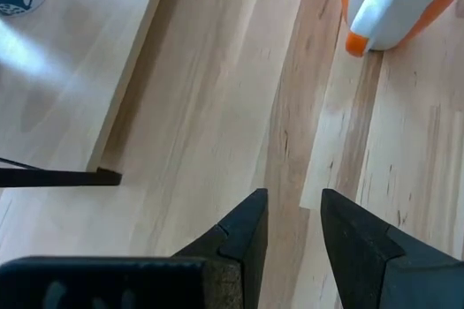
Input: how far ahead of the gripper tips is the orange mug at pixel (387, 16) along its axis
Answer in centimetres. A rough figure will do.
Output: 10 centimetres
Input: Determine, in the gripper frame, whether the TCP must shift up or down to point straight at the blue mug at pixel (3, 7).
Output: up
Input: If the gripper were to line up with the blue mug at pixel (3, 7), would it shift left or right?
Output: left
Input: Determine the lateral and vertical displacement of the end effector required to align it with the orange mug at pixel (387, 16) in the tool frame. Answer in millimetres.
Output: right: 63 millimetres and up: 75 millimetres
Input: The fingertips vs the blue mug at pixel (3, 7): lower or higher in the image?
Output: lower
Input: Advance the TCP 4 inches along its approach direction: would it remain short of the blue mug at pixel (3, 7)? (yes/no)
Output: yes
